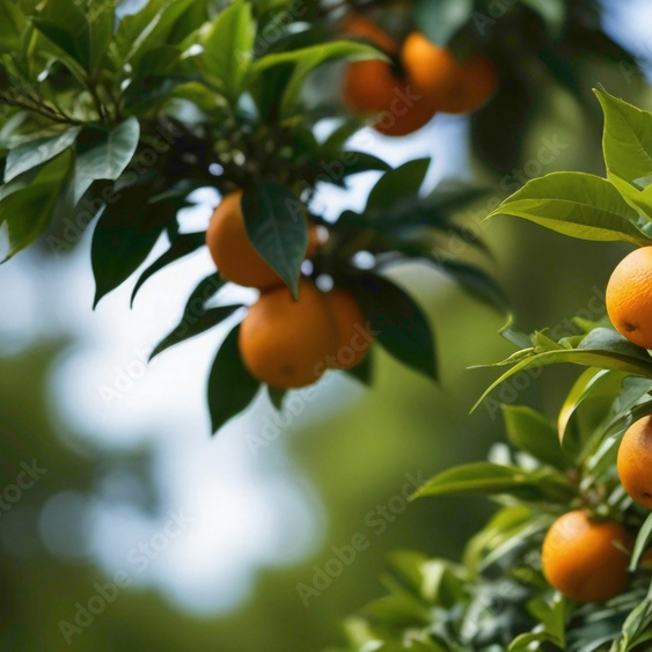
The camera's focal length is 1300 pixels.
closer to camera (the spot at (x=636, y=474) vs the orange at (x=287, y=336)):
the spot at (x=636, y=474)
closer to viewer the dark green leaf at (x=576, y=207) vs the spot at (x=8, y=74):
the dark green leaf at (x=576, y=207)
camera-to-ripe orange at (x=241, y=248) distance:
92.8cm
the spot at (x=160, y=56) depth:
90.2cm
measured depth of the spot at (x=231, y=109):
98.3cm
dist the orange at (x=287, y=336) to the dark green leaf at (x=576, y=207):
27.6cm
